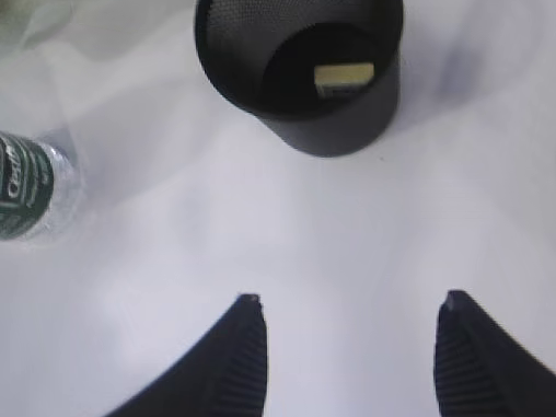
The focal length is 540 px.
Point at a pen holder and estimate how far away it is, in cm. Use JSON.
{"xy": [298, 51], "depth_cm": 30.6}
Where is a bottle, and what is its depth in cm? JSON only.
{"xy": [27, 177], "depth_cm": 27.1}
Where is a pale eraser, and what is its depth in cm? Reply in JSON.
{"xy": [345, 76], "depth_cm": 27.9}
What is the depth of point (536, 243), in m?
0.290
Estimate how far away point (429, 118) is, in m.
0.303
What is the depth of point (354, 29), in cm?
30.1
